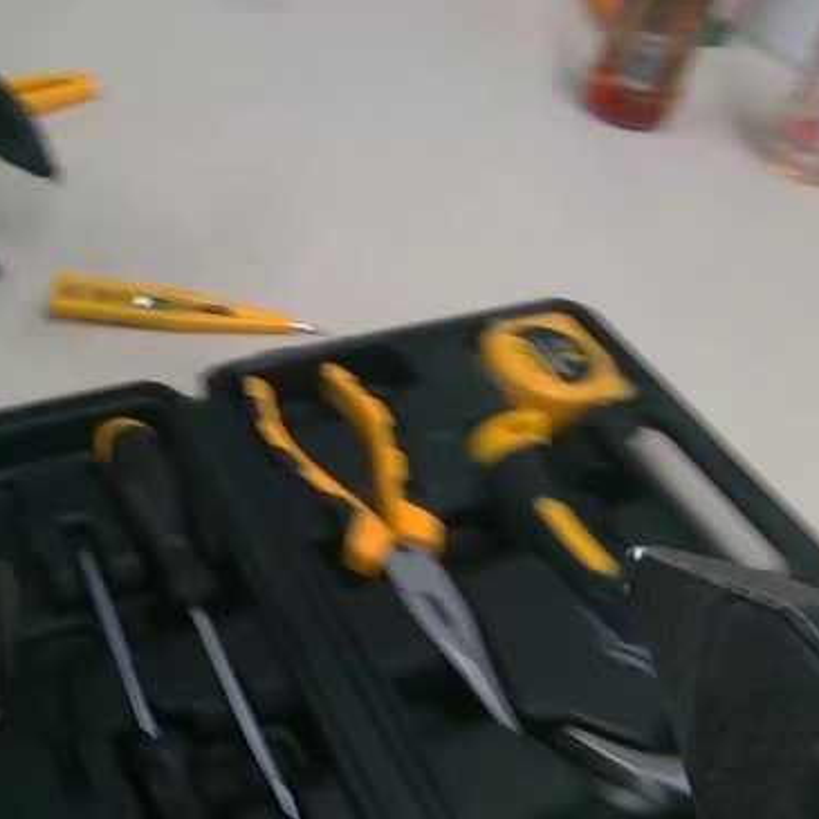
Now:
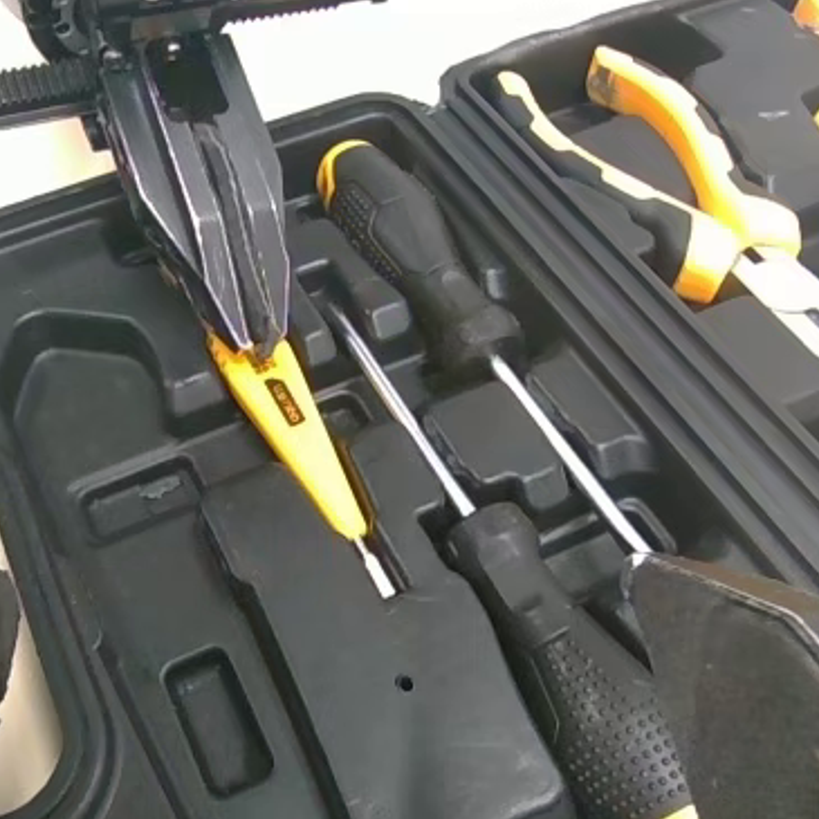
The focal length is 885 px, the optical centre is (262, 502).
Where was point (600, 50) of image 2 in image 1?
[323, 366]
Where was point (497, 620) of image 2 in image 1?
[149, 817]
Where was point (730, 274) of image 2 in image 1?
[377, 561]
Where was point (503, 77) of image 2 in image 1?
[247, 380]
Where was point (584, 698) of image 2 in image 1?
out of view
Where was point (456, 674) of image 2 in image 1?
out of view
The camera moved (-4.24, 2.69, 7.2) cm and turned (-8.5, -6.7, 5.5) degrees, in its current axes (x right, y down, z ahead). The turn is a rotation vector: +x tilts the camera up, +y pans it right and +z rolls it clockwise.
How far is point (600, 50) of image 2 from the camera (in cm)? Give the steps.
In image 1: (323, 366)
Lens distortion: small
With the camera's turn undone = (323, 366) rotated by (8.5, 6.7, -5.5) degrees = (412, 214)
Parallax in x = 412 - 600 = -188 px
Pixels from centre = 412 - 262 = 150 px
Depth = (focal length * move right - pixels from centre * move ahead) / parallax = (885 * (-4.24) - 150 * 7.2) / (-188) = (-3752.4 - 1080) / (-188) = -4832.4 / (-188) = 25.7 cm
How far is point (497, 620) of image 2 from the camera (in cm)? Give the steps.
In image 1: (149, 817)
Lens distortion: small
With the camera's turn undone = (149, 817) rotated by (8.5, 6.7, -5.5) degrees = (279, 678)
Parallax in x = 279 - 497 = -218 px
Pixels from centre = 279 - 262 = 17 px
Depth = (focal length * move right - pixels from centre * move ahead) / parallax = (885 * (-4.24) - 17 * 7.2) / (-218) = (-3752.4 - 122.4) / (-218) = -3874.8 / (-218) = 17.8 cm
